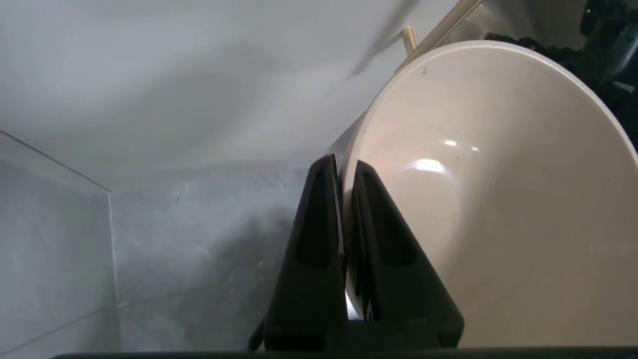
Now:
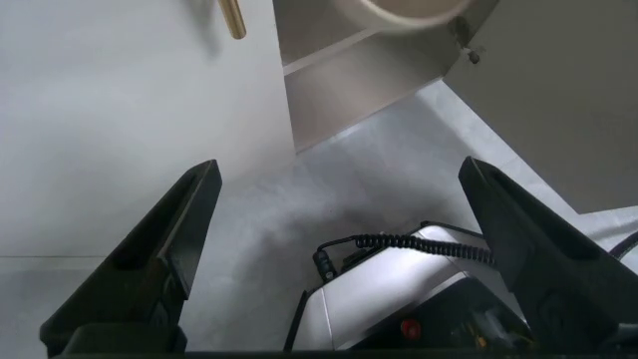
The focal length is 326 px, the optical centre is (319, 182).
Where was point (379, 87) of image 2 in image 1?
hidden
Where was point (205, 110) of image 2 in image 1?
[306, 108]
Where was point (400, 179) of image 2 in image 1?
hidden
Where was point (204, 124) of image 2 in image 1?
[294, 117]
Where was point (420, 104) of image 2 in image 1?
hidden
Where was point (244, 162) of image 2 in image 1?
[280, 153]
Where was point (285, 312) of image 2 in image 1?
[247, 296]
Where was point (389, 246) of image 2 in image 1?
hidden
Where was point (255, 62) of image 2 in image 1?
[367, 91]
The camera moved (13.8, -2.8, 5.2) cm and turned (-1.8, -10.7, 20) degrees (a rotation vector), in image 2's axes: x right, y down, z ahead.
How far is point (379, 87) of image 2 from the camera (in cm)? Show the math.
Match in image 1: hidden, so can't triangulate
Estimated depth ≈ 65.6 cm
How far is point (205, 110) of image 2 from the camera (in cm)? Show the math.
Match in image 1: (306, 108)
Lens distortion: small
Without the rotation = (306, 108) rotated by (1.8, 10.7, -20) degrees = (339, 96)
Shift in x = 339 - 205 = 134 px
Pixels from centre = 339 - 319 = 20 px
Depth = (focal length · move right - pixels from centre · move ahead) / shift = (326 · 13.8 - 20 · 5.2) / 134 = (4498.8 - 104) / 134 = 4394.8 / 134 = 32.8 cm
